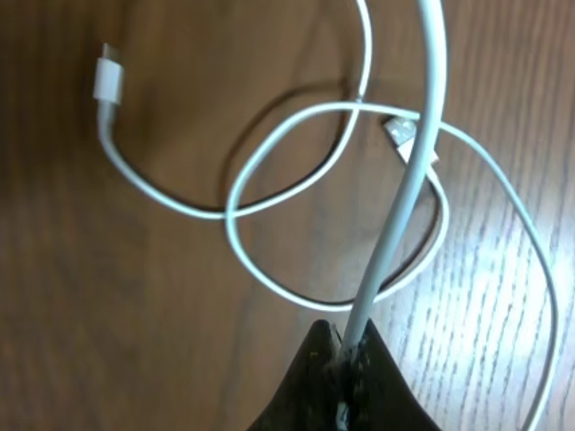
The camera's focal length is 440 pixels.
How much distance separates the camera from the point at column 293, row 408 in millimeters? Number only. 63
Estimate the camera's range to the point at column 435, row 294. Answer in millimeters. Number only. 211
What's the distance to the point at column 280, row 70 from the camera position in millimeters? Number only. 194
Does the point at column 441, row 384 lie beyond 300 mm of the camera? No
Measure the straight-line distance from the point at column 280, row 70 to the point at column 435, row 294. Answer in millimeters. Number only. 130
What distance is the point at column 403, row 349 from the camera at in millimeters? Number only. 217
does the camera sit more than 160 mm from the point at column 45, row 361 Yes
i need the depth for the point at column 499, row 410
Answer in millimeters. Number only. 222
